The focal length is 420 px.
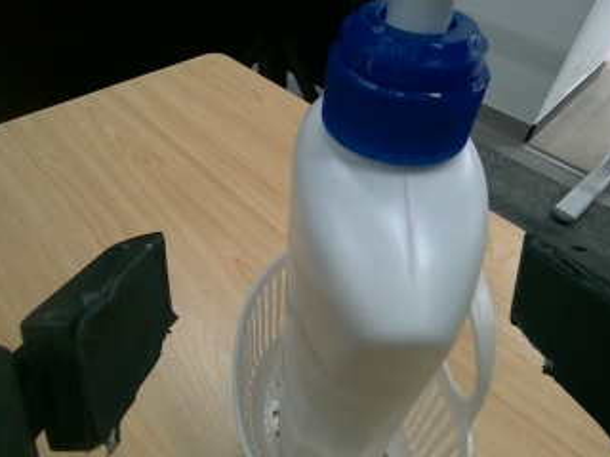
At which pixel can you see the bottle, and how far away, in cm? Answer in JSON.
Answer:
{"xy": [387, 258], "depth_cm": 8.7}

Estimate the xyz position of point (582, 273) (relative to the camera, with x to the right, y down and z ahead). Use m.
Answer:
(0.050, 0.008, 0.075)

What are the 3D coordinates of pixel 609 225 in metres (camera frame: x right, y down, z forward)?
(0.904, -0.008, 1.224)

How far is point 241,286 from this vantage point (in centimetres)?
31.9

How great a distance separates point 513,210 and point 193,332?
3.932ft

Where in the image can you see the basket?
[269, 379]

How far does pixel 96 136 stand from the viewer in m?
0.441

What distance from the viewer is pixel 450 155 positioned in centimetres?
9.2

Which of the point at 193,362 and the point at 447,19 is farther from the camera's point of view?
the point at 193,362

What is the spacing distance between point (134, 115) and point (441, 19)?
45.8cm

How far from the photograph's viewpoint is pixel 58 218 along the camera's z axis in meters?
0.359

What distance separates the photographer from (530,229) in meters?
1.198

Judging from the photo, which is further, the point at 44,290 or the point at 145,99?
the point at 145,99

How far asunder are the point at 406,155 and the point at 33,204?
15.24 inches

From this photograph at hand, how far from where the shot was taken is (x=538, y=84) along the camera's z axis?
1.390 m

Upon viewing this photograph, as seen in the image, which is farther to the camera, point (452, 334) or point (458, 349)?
point (458, 349)

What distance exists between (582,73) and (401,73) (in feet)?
6.349

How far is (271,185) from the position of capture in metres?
0.398

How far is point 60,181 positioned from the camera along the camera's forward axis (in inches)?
15.42
